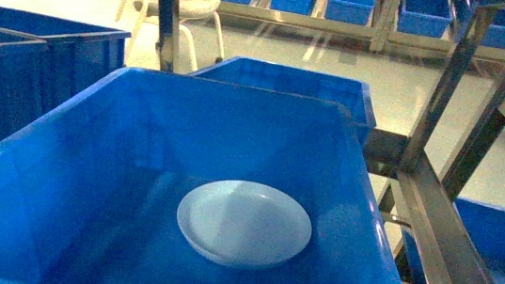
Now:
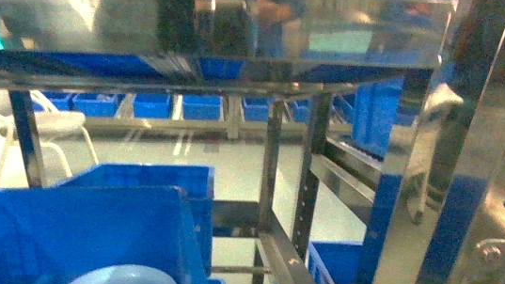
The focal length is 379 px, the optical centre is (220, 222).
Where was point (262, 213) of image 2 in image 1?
[408, 151]
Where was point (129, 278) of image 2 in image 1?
[256, 199]
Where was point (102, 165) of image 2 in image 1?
[239, 59]
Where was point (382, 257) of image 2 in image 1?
out of view
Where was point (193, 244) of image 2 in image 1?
[363, 187]
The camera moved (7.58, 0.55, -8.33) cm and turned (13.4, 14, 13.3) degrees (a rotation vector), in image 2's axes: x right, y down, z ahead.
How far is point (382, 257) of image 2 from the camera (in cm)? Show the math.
Same point in image 1: out of view, so can't triangulate
Depth by eye ≈ 32.5 cm
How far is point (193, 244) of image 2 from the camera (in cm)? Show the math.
Same point in image 1: (363, 187)
Lens distortion: small
Corrected for the turn = (363, 187) rotated by (-13.4, -14, -13.3) degrees = (264, 255)
Disparity in x = 264 - 193 = 71 px
Pixels from centre = 264 - 220 = 44 px
Depth = (focal length × move right - pixels from centre × move ahead) / disparity = (379 × 7.58 - 44 × (-8.33)) / 71 = (2872.82 - (-366.52)) / 71 = 3239.34 / 71 = 45.6 cm
